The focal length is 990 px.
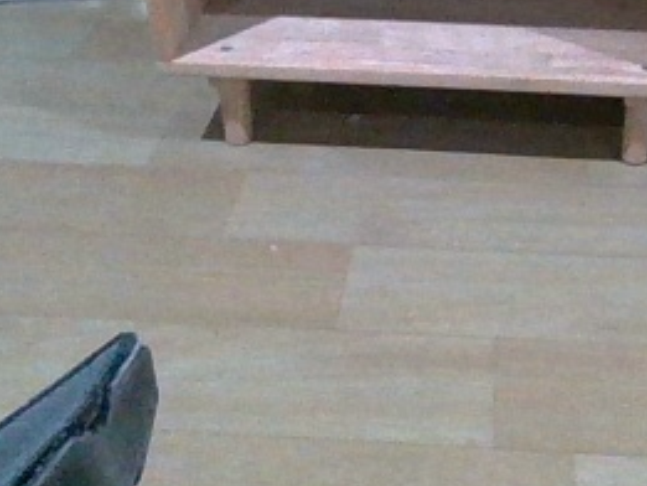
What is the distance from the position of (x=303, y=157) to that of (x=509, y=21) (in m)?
0.285

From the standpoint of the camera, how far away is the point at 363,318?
2.931ft

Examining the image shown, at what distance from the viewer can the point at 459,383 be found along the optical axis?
821 mm

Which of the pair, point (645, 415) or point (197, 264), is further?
point (197, 264)

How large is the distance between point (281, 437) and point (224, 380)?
0.082 metres

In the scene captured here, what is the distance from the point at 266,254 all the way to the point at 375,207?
0.129 metres

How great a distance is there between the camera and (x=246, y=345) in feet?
2.867

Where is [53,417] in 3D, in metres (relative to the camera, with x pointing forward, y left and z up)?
(0.090, 0.023, -0.015)

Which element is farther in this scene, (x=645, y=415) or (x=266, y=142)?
(x=266, y=142)

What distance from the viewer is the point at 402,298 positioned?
35.89 inches

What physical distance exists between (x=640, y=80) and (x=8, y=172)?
683 millimetres

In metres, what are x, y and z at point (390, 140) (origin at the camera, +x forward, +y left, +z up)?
(1.131, -0.078, 0.118)

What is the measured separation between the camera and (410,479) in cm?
74.5

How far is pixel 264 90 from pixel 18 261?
39.0 cm

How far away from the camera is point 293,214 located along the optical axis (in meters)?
1.024

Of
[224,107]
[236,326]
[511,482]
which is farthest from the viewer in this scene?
[224,107]

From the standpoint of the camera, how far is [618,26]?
1105 mm

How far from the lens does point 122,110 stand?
3.962 ft

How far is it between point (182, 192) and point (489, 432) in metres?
0.449

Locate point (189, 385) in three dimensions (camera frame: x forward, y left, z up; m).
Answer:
(0.840, 0.106, -0.115)

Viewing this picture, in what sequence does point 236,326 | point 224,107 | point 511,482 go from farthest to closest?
point 224,107 > point 236,326 > point 511,482

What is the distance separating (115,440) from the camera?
96 mm

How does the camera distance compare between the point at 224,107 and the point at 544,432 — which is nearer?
the point at 544,432
